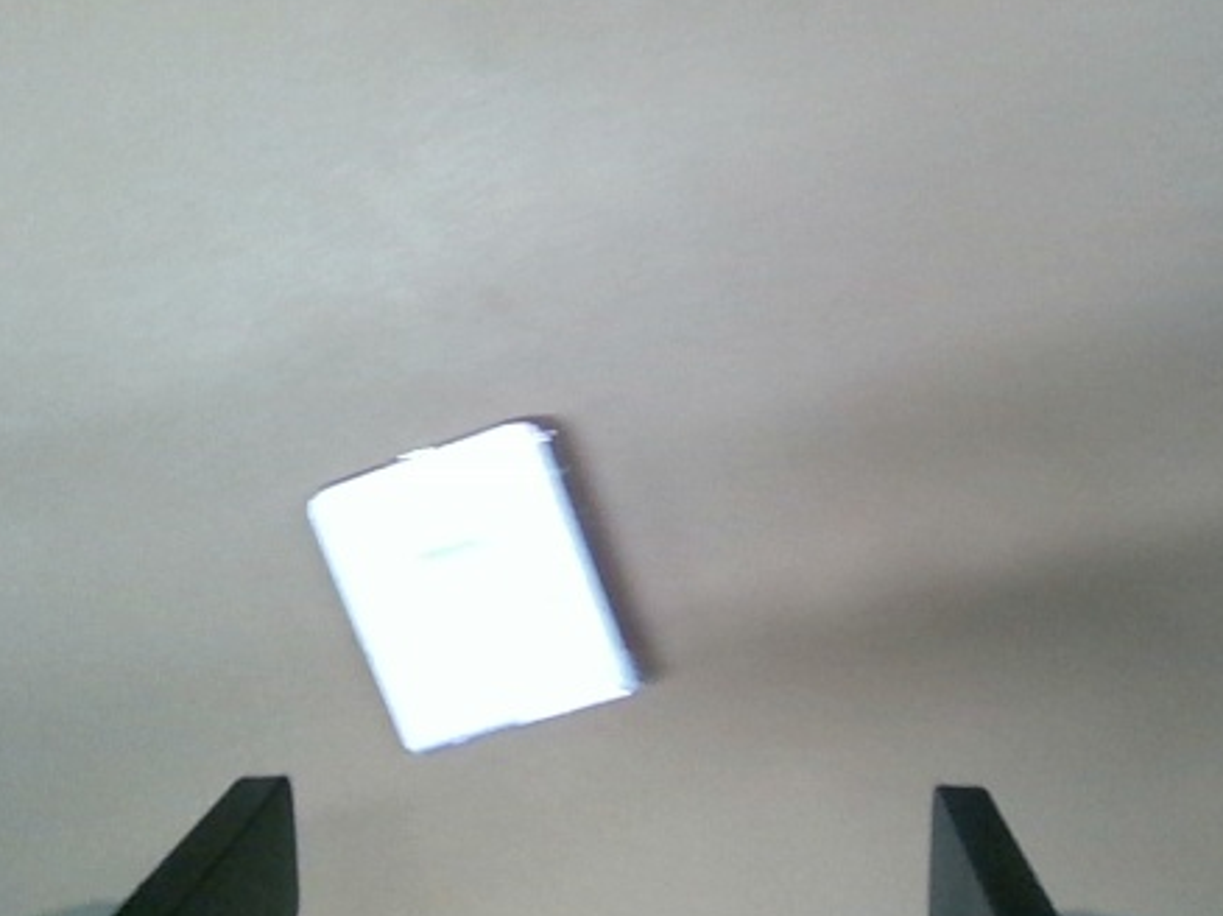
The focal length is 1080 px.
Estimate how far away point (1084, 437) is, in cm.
30.4
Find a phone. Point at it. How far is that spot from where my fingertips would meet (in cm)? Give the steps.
Where the fingertips would meet: at (622, 811), depth ≈ 16.4 cm
Phone: at (476, 587), depth ≈ 32.7 cm
Forward = object depth − fingertip depth = 32.7 − 16.4 = 16.3 cm
Right of the fingertips ≈ -5.5 cm
Down from the fingertips ≈ -0.8 cm
Total distance = √(forward² + right² + down²) = √(16.3² + (-5.5)² + (-0.8)²) = 17.2 cm
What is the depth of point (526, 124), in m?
0.308
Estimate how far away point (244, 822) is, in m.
0.134
